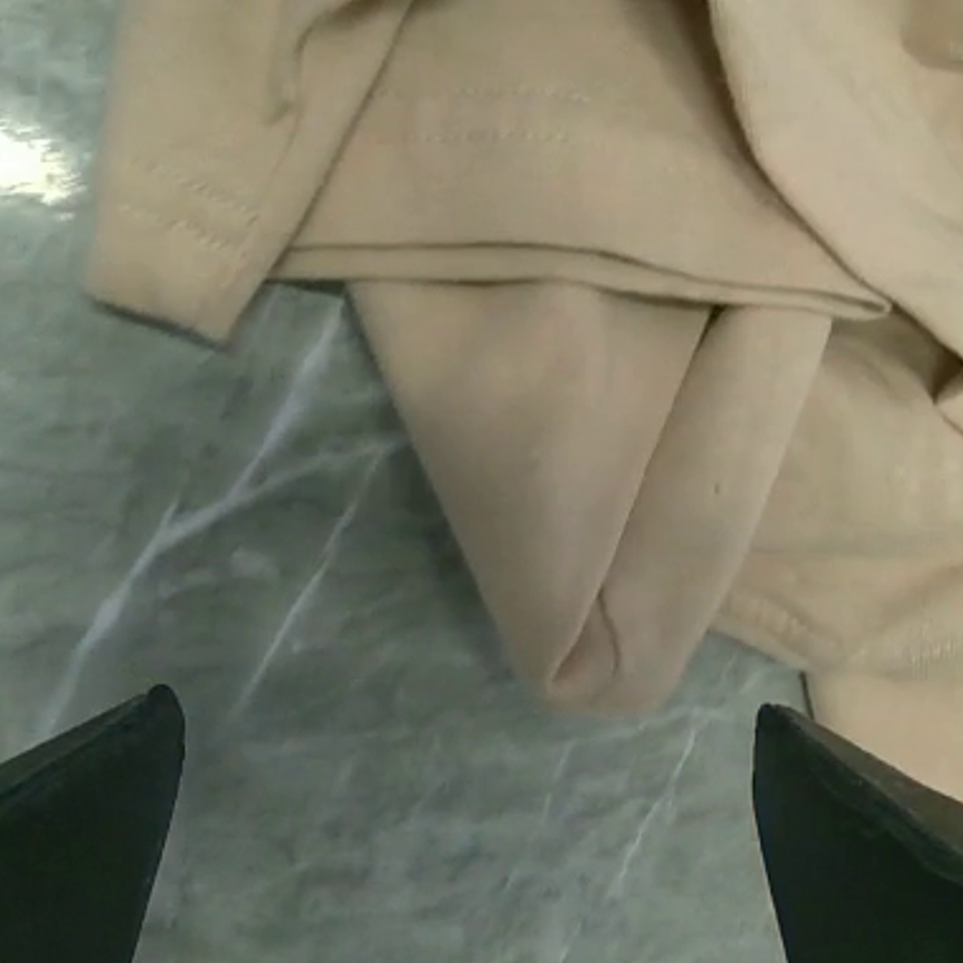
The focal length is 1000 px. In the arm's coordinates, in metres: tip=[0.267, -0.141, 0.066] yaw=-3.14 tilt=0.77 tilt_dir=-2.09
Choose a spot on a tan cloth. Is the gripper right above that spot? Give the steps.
Tan cloth: at (842, 330)
Spot straight below the gripper: (355, 633)
Gap right in the picture ~ 0.094 m
Gap up in the picture ~ 0.061 m
Picture right, in the arm's axes = (cos(yaw), sin(yaw)) = (cos(-3.14), sin(-3.14)) = (-1.000, -0.002)
Picture up, in the arm's axes = (-sin(yaw), cos(yaw)) = (0.002, -1.000)
Move = gap right * picture right + gap up * picture up = 0.094 * (-1.000, -0.002) + 0.061 * (0.002, -1.000) = (-0.094, -0.061) m
New position = tip + move = (0.267, -0.141) + (-0.094, -0.061) = (0.173, -0.202) m
Length of the move = sqrt((-0.094)**2 + (-0.061)**2) = 0.112 m
Lined up (within 0.02 m)? 0.112 >= 0.02, so no
